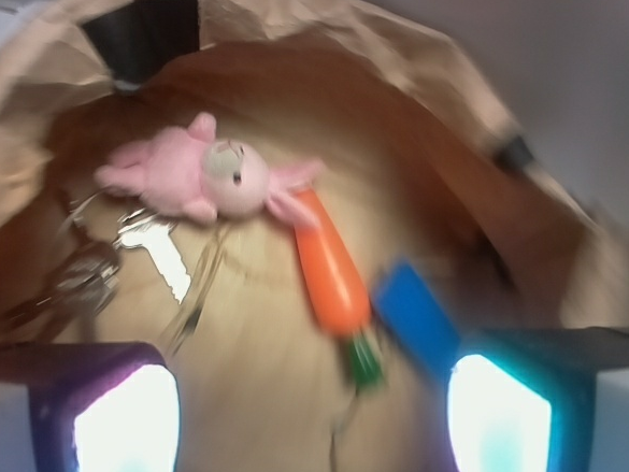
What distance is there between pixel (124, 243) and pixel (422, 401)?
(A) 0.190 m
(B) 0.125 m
(A) 0.190 m
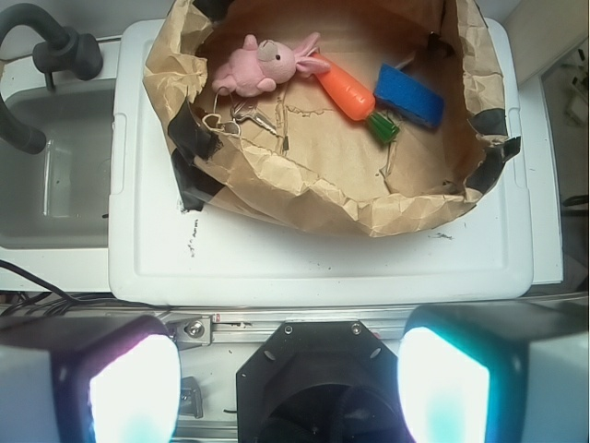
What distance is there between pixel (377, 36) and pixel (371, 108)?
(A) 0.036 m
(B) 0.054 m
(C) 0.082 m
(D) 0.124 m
(C) 0.082 m
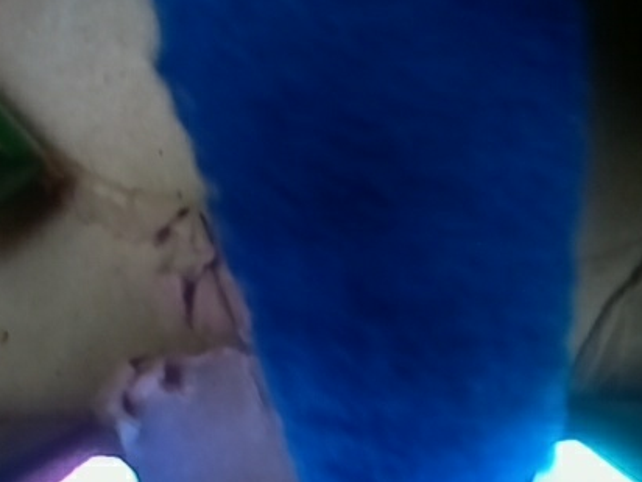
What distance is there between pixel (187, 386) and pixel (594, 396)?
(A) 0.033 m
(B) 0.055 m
(B) 0.055 m
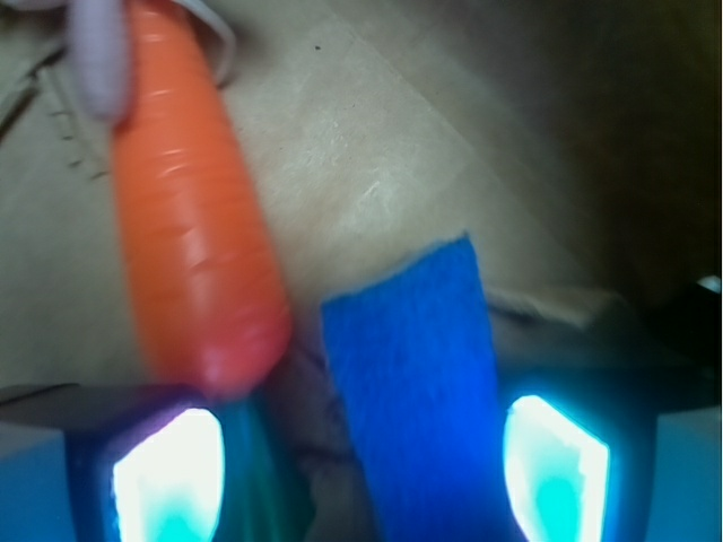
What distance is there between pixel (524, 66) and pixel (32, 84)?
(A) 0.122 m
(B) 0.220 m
(A) 0.122 m
